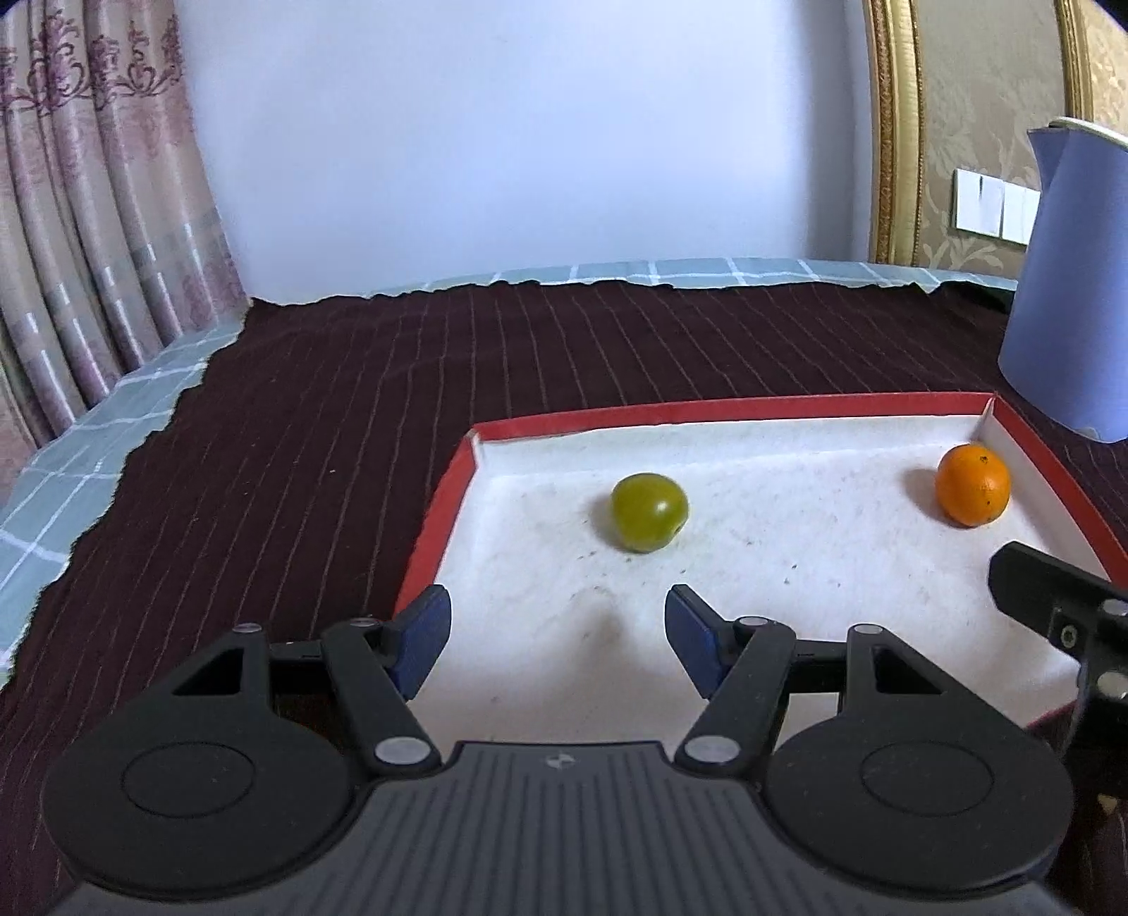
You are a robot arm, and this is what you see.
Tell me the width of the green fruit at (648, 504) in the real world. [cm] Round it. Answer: approximately 3cm
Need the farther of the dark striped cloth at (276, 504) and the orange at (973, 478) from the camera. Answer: the dark striped cloth
